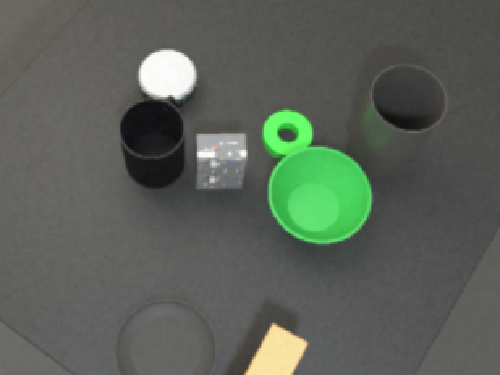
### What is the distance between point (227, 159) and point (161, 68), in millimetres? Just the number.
205

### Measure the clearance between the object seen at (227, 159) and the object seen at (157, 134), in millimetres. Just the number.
15

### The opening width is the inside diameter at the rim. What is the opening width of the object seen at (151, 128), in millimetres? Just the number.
83

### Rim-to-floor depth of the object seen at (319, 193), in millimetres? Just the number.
50

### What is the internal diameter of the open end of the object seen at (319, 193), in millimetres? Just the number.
131

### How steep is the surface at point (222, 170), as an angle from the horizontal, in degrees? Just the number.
90

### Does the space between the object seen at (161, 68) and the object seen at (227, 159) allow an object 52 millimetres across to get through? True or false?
true

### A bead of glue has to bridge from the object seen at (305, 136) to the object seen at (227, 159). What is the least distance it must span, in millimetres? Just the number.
45

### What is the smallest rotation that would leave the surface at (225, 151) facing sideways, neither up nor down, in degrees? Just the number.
88

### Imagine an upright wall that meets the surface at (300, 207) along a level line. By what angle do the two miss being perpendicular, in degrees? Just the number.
0

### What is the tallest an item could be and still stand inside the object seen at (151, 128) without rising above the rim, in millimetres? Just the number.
102

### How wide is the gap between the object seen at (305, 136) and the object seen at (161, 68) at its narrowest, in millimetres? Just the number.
116

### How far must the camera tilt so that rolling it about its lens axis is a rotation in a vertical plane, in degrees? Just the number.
68

